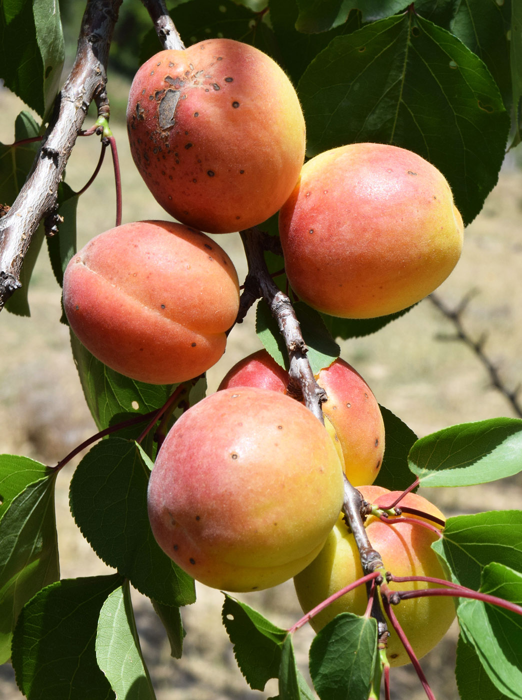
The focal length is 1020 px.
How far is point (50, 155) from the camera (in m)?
0.268
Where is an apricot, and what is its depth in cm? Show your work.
Pixel: (244, 489)
Edges: (205, 583), (285, 395)
Size in the image = √((285 - 205)² + (583 - 395)²) = 204 px
Actual size ≈ 4.4 cm
Depth = focal length · actual size / size in the image = 1020 · 4.4 / 204 = 22.0 cm
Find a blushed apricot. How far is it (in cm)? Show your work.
Pixel: (216, 134)
Edges: (182, 51), (252, 225)
Size in the image = √((252 - 182)² + (225 - 51)²) = 188 px
Actual size ≈ 4.7 cm
Depth = focal length · actual size / size in the image = 1020 · 4.7 / 188 = 25.5 cm
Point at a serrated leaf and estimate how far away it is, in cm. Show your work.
Pixel: (411, 101)
Edges: (316, 57), (503, 148)
Size in the image = √((503 - 316)² + (148 - 57)²) = 208 px
Actual size ≈ 6.2 cm
Depth = focal length · actual size / size in the image = 1020 · 6.2 / 208 = 30.4 cm
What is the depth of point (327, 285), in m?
0.264
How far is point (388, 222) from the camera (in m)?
0.256
